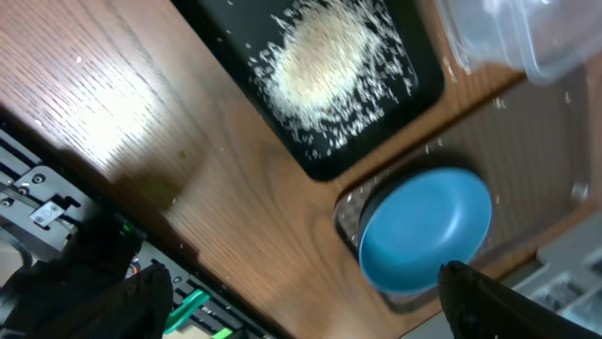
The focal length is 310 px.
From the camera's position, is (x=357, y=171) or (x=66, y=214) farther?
(x=357, y=171)

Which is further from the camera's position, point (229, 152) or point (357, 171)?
point (357, 171)

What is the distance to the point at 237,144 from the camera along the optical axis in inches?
13.75

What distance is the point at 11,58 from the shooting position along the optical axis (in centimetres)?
26.7

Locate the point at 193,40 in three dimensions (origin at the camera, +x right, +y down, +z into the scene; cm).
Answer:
(-10.7, -12.7, 29.5)

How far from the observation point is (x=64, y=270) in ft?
0.857

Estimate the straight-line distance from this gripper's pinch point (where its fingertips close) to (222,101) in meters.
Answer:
0.268

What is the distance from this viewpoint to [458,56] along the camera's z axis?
37.0 cm

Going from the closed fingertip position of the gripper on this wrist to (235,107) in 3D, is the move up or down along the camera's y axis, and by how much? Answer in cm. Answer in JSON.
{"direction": "up", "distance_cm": 10.2}

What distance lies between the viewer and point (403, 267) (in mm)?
487

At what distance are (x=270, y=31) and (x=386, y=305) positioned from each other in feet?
1.556

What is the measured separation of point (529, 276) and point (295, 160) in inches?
19.86

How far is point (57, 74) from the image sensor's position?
0.280 metres

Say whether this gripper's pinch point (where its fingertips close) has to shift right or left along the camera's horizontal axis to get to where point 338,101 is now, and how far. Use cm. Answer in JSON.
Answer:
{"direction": "right", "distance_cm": 4.1}

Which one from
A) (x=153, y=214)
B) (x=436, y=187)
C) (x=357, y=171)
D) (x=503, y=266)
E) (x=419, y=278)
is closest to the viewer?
(x=153, y=214)

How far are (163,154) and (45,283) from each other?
15.6 cm

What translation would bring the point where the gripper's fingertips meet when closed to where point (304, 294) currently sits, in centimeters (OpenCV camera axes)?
(0.2, 15.8, 37.9)

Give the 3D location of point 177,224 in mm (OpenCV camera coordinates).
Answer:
(-154, 66, 372)

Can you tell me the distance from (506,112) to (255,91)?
34.9 centimetres

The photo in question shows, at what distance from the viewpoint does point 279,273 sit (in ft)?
1.458

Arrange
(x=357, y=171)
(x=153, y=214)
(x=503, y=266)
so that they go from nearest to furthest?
(x=153, y=214) → (x=357, y=171) → (x=503, y=266)

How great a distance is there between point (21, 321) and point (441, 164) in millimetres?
458

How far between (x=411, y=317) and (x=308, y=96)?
466 mm

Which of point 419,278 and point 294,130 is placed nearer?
point 294,130

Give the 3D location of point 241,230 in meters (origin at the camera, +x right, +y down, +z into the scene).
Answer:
(-0.081, 0.077, 0.397)

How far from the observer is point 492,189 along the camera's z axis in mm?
479

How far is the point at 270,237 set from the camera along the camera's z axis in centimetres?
41.3
